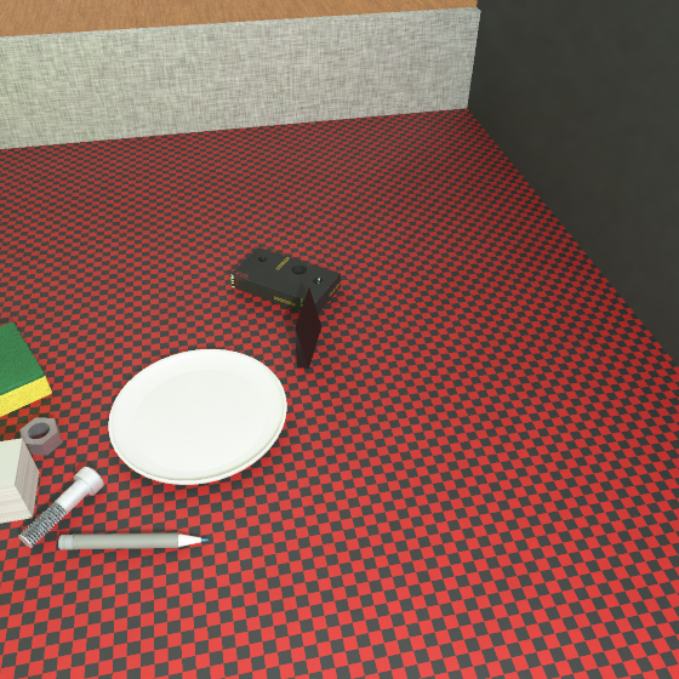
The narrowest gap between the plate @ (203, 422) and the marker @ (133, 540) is 0.05 metres.
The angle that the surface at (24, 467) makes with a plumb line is 0°.
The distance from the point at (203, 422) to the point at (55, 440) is 0.14 metres.
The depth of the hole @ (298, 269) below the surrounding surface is 0.01 metres.
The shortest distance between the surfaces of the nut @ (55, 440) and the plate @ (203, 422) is 0.05 metres.
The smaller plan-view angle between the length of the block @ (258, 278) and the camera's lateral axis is 27°.
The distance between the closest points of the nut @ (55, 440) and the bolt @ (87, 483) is 0.05 metres.
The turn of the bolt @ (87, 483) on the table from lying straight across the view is 59°.
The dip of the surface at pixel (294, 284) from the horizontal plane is 0°.
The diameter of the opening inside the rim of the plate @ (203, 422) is 0.17 metres.
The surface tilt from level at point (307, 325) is 77°.
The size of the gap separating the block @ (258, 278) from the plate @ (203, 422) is 0.10 metres.
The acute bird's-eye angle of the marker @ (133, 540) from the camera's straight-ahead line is 88°.
